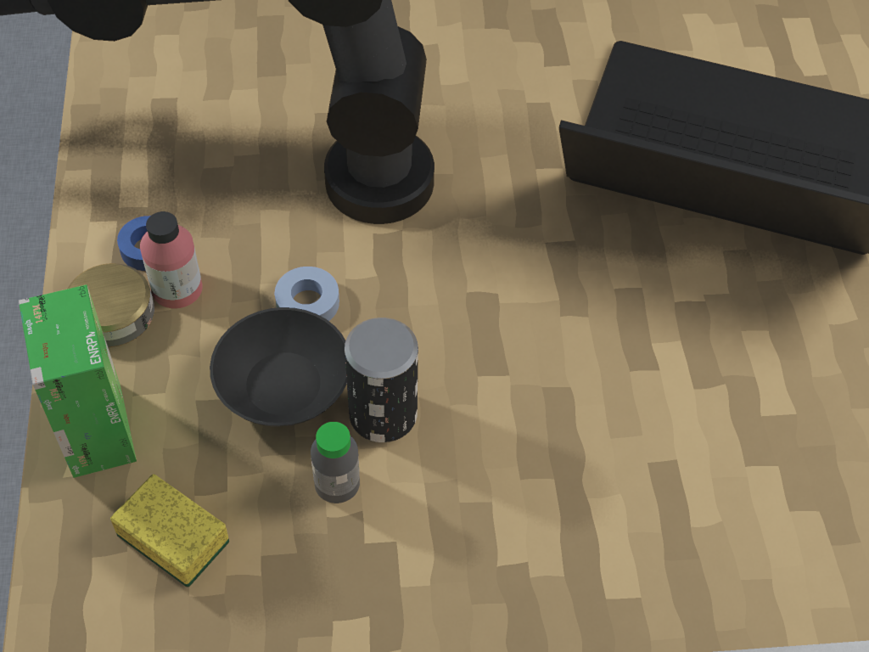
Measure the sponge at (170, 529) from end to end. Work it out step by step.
Real span ~ 9.4 cm
Opposite edges: (128, 498), (212, 560)
Span in pixels = sqrt((212 - 128)**2 + (560 - 498)**2) = 104 px
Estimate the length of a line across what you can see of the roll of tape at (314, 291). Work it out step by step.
Real span ~ 6.6 cm
Opposite edges: (277, 282), (339, 298)
Span in pixels = sqrt((339 - 277)**2 + (298 - 282)**2) = 64 px
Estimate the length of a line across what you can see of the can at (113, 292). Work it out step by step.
Real span ~ 8.6 cm
Opposite edges: (95, 265), (141, 334)
Span in pixels = sqrt((141 - 95)**2 + (334 - 265)**2) = 83 px
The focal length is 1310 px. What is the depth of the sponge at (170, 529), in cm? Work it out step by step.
Distance = focal length * real span / span in pixels = 1310 * 9.4 / 104 = 118.4 cm
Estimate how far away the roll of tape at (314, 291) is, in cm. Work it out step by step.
Distance = focal length * real span / span in pixels = 1310 * 6.6 / 64 = 135.1 cm
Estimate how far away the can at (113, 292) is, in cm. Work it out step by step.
Distance = focal length * real span / span in pixels = 1310 * 8.6 / 83 = 135.7 cm
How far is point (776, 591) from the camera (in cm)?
117.3
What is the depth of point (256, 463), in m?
1.238
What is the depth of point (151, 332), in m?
1.321
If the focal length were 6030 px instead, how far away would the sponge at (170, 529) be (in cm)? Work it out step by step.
Distance = focal length * real span / span in pixels = 6030 * 9.4 / 104 = 545.0 cm
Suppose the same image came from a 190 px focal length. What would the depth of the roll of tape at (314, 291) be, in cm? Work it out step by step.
Distance = focal length * real span / span in pixels = 190 * 6.6 / 64 = 19.6 cm
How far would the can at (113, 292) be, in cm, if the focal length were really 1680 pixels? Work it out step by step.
Distance = focal length * real span / span in pixels = 1680 * 8.6 / 83 = 174.1 cm
